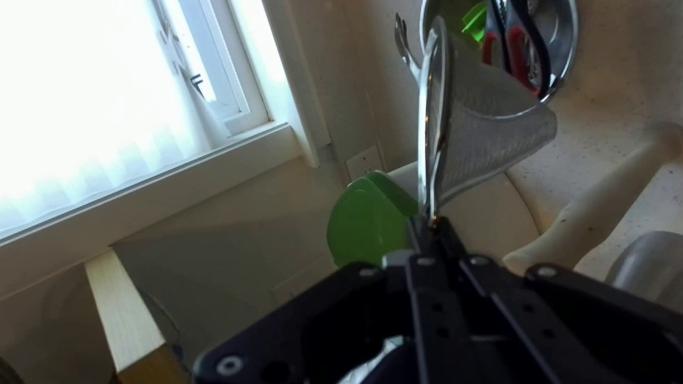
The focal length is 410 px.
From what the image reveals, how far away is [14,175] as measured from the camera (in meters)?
0.549

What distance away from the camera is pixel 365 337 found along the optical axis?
122mm

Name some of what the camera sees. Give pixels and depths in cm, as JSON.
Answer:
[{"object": "strainer", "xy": [487, 134], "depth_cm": 16.0}]

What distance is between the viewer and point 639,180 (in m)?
0.363

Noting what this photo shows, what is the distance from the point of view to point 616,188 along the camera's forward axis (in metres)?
0.348

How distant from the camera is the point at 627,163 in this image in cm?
38.4

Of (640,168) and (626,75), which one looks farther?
(626,75)

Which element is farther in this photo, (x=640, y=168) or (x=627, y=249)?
(x=627, y=249)

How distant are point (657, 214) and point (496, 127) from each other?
43.2 centimetres

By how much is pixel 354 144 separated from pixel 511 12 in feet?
1.355

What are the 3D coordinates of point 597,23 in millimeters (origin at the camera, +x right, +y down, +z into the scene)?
(271, -178, 429)

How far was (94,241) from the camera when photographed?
0.560 m

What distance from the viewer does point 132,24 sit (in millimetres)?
597

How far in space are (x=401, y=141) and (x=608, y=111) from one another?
361 millimetres

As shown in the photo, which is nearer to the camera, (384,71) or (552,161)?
(552,161)

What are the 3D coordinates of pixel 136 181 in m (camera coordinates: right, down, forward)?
(-0.299, -0.016, 0.605)

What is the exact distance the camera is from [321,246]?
0.787 m

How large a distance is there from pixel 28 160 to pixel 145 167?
0.461 ft
